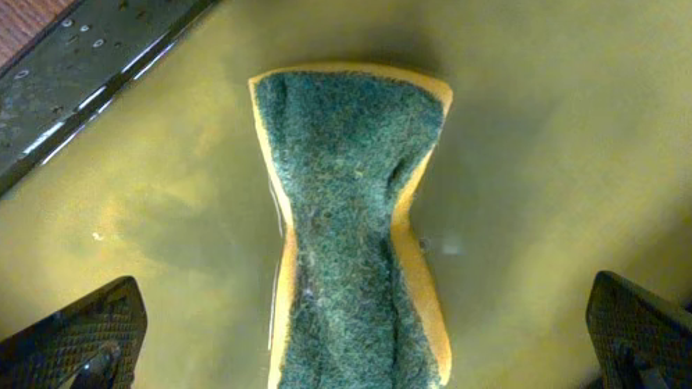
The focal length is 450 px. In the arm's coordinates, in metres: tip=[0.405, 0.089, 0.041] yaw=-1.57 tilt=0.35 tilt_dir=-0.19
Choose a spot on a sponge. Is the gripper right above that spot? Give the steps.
Sponge: pixel (348, 117)
Spot straight below the gripper: (359, 260)
Error right in the image ≈ -0.003 m
Error up in the image ≈ 0.037 m
Image right, in the arm's axes = (cos(yaw), sin(yaw)) = (cos(-1.57), sin(-1.57)) = (0.001, -1.000)
Image up, in the arm's axes = (-sin(yaw), cos(yaw)) = (1.000, 0.001)
Move = error right * image right + error up * image up = -0.003 * (0.001, -1.000) + 0.037 * (1.000, 0.001) = (0.037, 0.003) m
Target = tip + move = (0.405, 0.089) + (0.037, 0.003) = (0.442, 0.092) m
Distance to move = sqrt(0.037^2 + 0.003^2) = 0.037 m
Lined up (within 0.02 m)? 0.037 >= 0.02, so no
